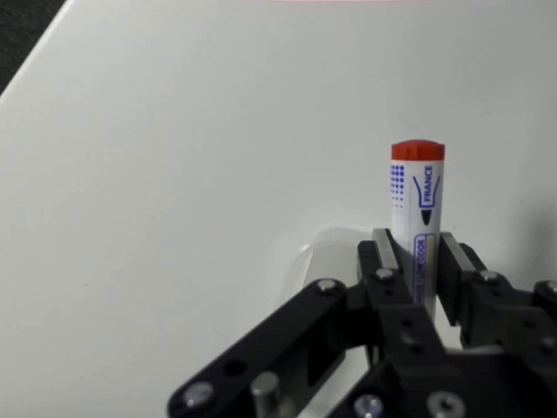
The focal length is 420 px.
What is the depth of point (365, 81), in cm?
24.9
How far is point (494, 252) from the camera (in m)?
0.285
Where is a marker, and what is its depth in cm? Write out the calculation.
Position in the image: (416, 169)
Opposite edges: (392, 226), (440, 228)
Size in the image = √((440 - 392)² + (228 - 226)²) = 48 px
Physical size ≈ 1.8 cm
Distance = focal length · physical size / size in the image = 420 · 1.8 / 48 = 15.8 cm
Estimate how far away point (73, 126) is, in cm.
25.2
